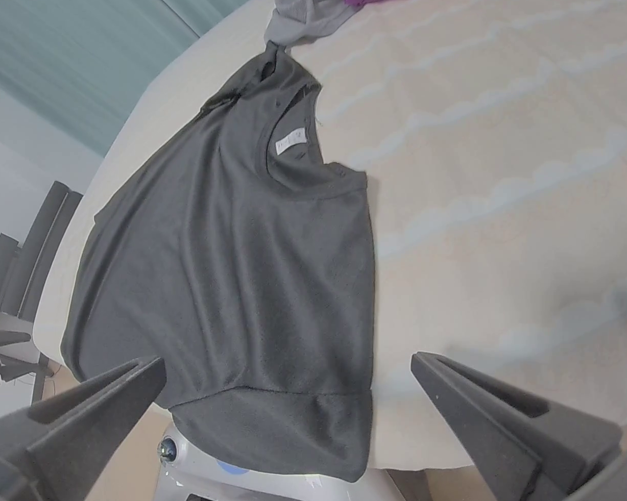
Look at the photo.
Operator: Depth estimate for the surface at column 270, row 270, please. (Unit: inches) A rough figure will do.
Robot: ~7 in
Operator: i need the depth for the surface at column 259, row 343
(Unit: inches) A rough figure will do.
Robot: ~6 in
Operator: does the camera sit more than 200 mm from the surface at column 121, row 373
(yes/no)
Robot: no
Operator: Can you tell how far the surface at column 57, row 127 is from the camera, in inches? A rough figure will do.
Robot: ~63 in
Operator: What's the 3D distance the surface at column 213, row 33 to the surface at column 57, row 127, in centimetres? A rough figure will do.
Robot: ~213 cm
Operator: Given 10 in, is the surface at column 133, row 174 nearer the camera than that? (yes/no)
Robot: no
